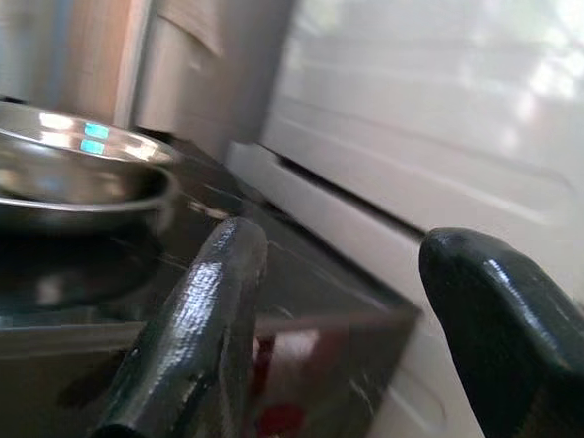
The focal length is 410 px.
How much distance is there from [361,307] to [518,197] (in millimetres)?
152

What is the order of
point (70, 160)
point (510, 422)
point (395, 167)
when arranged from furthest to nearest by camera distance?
point (395, 167) → point (70, 160) → point (510, 422)

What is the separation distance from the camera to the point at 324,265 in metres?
0.363

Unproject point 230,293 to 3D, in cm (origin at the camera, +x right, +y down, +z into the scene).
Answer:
(-1.0, 1.2, 6.5)

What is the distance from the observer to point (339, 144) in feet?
1.597

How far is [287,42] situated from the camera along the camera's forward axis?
600 millimetres

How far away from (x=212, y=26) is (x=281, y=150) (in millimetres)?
194

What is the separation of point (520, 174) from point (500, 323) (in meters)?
0.293

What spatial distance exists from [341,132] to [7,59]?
1.302ft

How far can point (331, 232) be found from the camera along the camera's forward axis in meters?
0.471

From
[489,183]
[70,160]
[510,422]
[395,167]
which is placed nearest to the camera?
[510,422]

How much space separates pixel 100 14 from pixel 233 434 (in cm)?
42.8

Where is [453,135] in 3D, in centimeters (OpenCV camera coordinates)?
(14.8, -7.7, 36.7)

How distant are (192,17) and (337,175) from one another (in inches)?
11.53

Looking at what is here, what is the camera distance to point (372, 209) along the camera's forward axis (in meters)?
0.443

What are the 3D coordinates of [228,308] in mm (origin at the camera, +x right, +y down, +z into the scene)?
(-10, 14, 63)

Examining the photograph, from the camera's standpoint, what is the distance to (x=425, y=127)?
392 millimetres

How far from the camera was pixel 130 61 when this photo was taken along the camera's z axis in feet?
1.332

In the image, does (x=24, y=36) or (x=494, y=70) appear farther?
(x=24, y=36)

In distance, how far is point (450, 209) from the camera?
0.363 meters

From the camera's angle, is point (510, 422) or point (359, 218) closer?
point (510, 422)

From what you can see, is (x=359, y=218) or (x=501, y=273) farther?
(x=359, y=218)

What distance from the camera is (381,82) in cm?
44.3
